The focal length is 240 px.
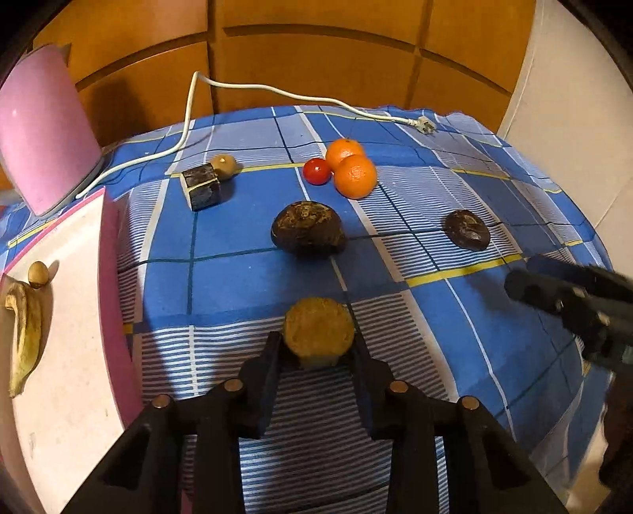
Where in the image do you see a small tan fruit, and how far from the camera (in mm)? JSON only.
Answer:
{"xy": [224, 165], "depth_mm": 192}

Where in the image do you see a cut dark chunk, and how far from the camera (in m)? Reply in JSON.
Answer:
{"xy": [200, 185], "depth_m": 0.158}

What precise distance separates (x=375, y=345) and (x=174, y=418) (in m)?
0.106

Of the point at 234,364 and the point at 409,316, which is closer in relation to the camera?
the point at 234,364

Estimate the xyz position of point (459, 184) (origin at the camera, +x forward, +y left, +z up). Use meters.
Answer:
(0.250, -0.182, 0.114)

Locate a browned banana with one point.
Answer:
[26,328]

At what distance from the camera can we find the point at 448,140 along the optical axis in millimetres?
343

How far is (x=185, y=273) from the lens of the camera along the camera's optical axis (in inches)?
5.60

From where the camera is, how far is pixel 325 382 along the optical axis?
4.48 inches

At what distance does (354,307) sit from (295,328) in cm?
5.0

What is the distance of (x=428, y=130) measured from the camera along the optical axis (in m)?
0.340

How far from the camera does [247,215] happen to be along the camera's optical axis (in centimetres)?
18.1

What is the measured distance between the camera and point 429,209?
214 mm

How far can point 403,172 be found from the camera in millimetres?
246

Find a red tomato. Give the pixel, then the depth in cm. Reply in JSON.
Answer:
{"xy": [316, 170], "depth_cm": 20.1}

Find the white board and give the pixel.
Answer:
(71, 316)

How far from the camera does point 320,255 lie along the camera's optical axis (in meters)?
0.164

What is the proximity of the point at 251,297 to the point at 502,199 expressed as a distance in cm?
34.4

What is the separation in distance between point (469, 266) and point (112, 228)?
296mm

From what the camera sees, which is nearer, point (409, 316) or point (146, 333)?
point (146, 333)

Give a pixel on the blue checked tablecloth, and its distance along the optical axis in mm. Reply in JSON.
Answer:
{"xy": [237, 276], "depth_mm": 146}

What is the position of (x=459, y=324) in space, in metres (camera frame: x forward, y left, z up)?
(0.139, -0.096, -0.033)

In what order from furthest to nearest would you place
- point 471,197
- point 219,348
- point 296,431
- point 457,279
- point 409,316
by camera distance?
point 471,197 → point 457,279 → point 409,316 → point 219,348 → point 296,431
